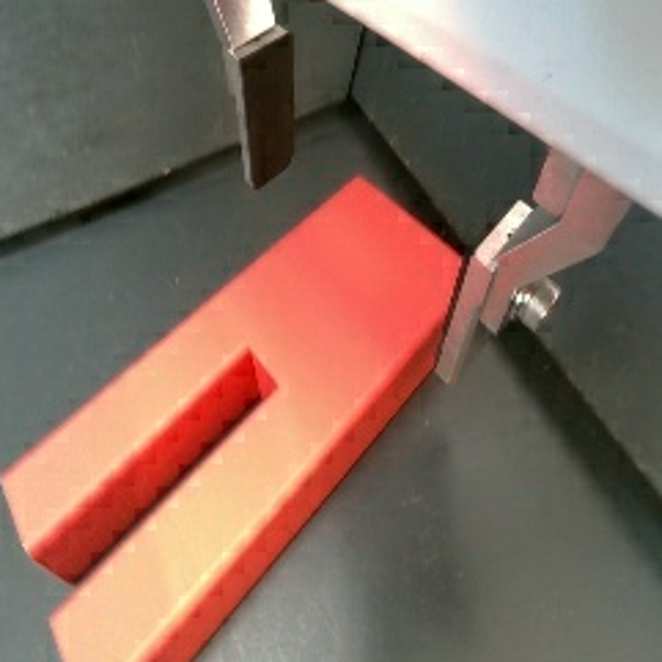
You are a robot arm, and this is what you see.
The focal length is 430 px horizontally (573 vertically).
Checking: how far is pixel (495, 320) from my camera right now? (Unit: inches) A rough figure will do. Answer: 5 in
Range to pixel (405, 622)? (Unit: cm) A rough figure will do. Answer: 13 cm
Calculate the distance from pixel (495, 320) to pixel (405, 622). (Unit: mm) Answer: 71 mm
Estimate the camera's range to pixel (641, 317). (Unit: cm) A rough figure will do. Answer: 14 cm
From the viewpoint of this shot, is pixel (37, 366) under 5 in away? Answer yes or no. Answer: no
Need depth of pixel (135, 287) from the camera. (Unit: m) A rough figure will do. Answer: 0.19 m
